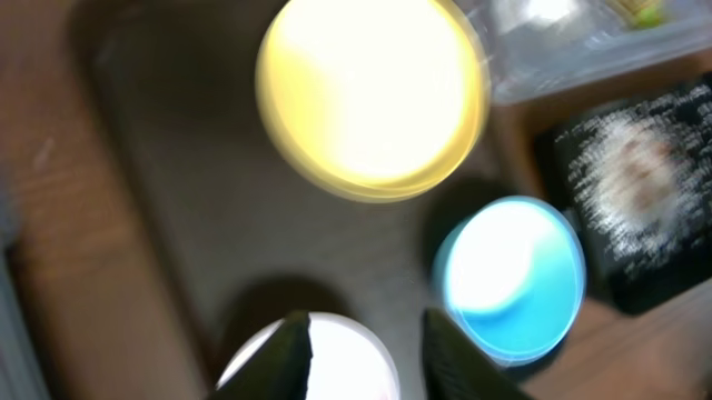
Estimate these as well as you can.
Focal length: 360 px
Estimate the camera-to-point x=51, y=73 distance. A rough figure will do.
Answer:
25 cm.
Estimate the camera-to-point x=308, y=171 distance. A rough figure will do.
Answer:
29 cm.
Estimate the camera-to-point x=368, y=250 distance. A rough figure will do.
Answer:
29 cm.
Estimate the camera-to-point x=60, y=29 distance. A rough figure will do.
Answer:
25 cm.
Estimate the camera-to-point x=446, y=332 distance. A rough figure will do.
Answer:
8 cm.
